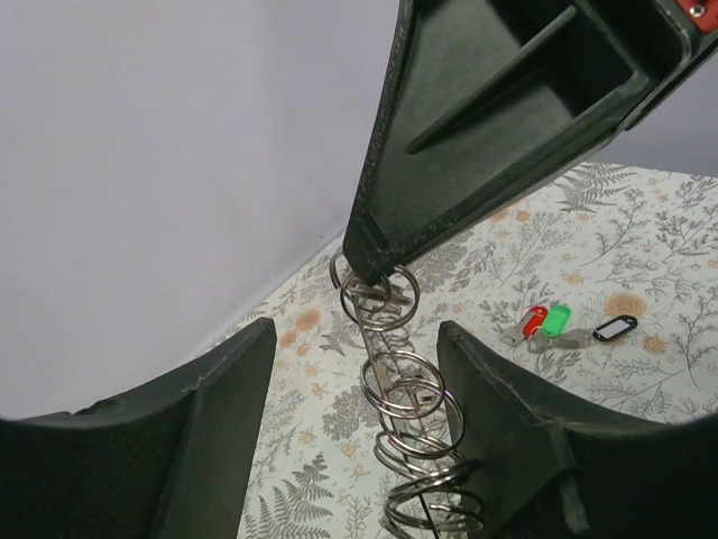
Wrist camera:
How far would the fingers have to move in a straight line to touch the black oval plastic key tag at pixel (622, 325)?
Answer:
416 millimetres in a straight line.
